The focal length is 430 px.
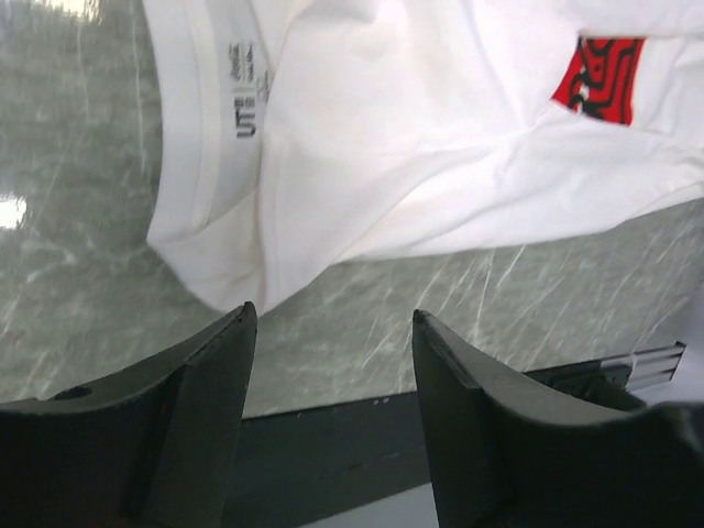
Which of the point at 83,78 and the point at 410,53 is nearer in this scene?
the point at 83,78

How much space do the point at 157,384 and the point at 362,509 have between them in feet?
1.321

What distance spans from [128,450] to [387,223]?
23.7 cm

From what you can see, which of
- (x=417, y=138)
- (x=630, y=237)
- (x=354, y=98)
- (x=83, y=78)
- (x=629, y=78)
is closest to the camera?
(x=83, y=78)

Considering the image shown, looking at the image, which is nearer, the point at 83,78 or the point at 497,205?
the point at 83,78

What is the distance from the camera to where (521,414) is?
0.062 m

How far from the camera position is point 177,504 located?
85 millimetres

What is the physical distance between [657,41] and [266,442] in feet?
1.619

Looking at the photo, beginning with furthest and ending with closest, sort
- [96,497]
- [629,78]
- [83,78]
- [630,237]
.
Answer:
[630,237] > [629,78] > [83,78] > [96,497]

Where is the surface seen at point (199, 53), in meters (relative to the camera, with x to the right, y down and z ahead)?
(-0.076, -0.107, 0.214)

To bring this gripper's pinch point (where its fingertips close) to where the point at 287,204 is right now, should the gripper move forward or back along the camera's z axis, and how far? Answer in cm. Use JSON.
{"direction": "forward", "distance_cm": 11.9}

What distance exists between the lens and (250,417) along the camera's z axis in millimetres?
314

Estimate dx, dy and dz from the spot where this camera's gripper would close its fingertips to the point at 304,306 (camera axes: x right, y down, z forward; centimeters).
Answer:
(-2.7, 1.0, 15.4)

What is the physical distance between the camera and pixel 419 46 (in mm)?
273

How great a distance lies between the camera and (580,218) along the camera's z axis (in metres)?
0.429

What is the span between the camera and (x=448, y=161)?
31.4 centimetres

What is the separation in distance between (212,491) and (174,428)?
0.115 feet

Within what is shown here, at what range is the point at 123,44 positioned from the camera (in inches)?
7.87

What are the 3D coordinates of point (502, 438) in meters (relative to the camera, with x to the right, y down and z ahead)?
(0.022, 0.025, 0.062)

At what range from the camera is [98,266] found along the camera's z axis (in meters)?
0.228

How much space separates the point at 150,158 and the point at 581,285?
0.458m

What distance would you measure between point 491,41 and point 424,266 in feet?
0.556

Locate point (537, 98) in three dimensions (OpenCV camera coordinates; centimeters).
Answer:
(14.5, -13.1, 33.2)

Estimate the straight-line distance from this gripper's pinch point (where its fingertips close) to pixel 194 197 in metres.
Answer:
0.134

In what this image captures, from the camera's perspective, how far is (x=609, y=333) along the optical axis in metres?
0.568

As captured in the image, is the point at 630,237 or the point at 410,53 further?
the point at 630,237

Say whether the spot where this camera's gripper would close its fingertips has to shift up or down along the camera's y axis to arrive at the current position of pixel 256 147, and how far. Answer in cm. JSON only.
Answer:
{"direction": "up", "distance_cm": 8.6}
